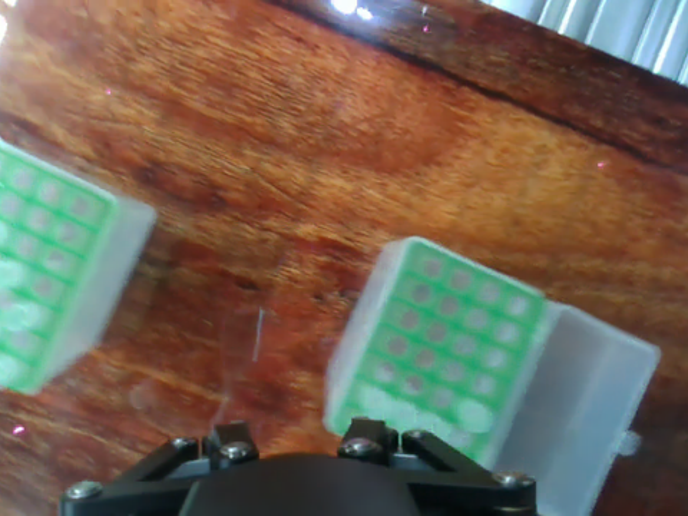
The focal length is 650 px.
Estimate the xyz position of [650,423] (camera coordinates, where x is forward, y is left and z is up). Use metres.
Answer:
(0.525, -0.239, -0.130)

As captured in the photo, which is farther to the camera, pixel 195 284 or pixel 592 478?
pixel 195 284

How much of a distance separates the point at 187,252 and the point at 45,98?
15.9 centimetres

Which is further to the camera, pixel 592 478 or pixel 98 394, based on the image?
pixel 98 394

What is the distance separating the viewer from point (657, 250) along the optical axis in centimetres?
52.1

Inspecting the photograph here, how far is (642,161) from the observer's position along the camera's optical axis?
51.7 centimetres

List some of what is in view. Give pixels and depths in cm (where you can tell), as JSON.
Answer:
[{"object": "clear holder", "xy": [442, 337]}, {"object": "grey box", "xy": [6, 261], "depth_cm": 35.4}]

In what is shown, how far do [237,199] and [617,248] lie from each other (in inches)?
11.72

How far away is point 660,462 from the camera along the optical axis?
0.527m

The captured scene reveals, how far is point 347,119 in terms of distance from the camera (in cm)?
49.9

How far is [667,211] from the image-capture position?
0.520m

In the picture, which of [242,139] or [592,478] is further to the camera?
[242,139]

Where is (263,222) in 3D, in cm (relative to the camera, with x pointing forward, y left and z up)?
(49.8, 6.3, 2.7)

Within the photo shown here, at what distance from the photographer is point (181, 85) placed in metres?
0.489

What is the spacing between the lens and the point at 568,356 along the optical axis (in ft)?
1.506

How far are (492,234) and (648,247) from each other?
0.122m

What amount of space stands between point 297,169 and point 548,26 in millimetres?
223

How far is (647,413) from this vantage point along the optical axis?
52.5cm
